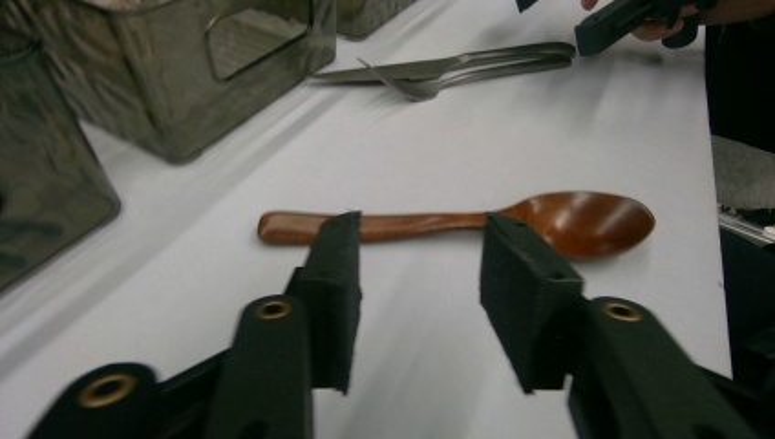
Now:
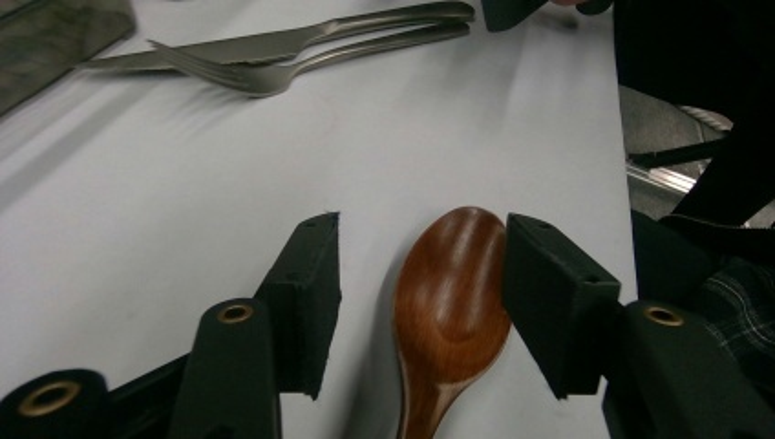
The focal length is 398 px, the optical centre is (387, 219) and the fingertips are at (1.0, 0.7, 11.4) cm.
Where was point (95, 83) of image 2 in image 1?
[315, 88]
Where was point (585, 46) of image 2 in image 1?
[670, 76]
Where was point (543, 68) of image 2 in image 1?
[629, 90]
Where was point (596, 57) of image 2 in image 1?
[680, 84]
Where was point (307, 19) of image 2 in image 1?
[446, 53]
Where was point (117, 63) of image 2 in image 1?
[330, 76]
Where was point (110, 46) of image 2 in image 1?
[321, 67]
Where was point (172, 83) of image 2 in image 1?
[361, 89]
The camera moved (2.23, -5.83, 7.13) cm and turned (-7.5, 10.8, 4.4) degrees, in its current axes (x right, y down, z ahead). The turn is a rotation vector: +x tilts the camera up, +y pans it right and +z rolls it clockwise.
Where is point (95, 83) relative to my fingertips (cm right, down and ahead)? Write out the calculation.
In image 1: (315, 88)
Lens distortion: small
With the camera's turn undone = (315, 88) rotated by (7.5, -10.8, -4.4) degrees = (214, 27)
Disparity in x = 214 - 95 = 119 px
Pixels from centre = 214 - 387 = -173 px
Depth = (focal length * move right - pixels from centre * move ahead) / disparity = (398 * 2.23 - (-173) * 7.13) / 119 = (887.54 - (-1233.49)) / 119 = 2121.03 / 119 = 17.8 cm
Right of the camera ≈ -13.2 cm
Down from the camera ≈ -6.2 cm
From the fingertips = (right, down, depth) - fingertips = (-13.2, -6.2, 17.8) - (1.0, 0.7, 11.4) = (-14.2, -6.9, 6.4) cm
Between the fingers? no
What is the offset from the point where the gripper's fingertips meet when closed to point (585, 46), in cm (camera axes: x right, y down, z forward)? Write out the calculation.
In image 1: (670, 76)
Lens distortion: small
With the camera's turn undone = (670, 76) rotated by (7.5, -10.8, -4.4) degrees = (569, 15)
Disparity in y = 15 - 46 = -31 px
Pixels from centre = 15 - 219 = -204 px
Depth = (focal length * move down - pixels from centre * move ahead) / disparity = (398 * (-5.83) - (-204) * 7.13) / (-31) = (-2320.34 - (-1454.52)) / (-31) = -865.82 / (-31) = 27.9 cm
Right of the camera ≈ 14.0 cm
Down from the camera ≈ -12.3 cm
From the fingertips = (right, down, depth) - fingertips = (14.0, -12.3, 27.9) - (1.0, 0.7, 11.4) = (13.0, -13.0, 16.5) cm
Between the fingers? no
